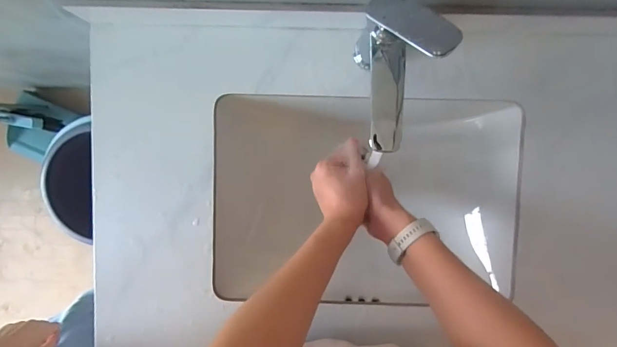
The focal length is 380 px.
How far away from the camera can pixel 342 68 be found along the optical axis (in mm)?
550

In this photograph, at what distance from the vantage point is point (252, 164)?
0.617 meters

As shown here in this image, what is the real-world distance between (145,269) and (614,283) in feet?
2.322

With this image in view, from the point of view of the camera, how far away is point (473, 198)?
0.593 metres

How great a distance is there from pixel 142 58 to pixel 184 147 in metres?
0.145

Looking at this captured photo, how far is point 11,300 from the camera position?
1520mm

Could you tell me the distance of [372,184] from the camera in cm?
51.1

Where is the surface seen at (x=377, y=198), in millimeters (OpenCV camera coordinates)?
(92, 33, 509)

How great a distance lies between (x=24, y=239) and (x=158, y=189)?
1.351 m

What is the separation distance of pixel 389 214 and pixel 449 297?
125 millimetres

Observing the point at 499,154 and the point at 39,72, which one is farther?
the point at 39,72

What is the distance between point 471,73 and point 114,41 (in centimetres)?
51.7

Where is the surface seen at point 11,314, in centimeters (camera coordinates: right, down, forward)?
(-117.4, 55.6, 150.5)

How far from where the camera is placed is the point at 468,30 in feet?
1.704

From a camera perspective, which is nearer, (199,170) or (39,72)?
(199,170)

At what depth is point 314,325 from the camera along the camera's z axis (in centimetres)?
57.8

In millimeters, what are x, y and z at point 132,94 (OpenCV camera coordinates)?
(-259, -117, 560)

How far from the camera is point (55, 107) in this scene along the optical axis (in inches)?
58.62

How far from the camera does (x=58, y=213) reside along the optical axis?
1.049 m

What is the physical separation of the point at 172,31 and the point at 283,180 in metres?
0.283
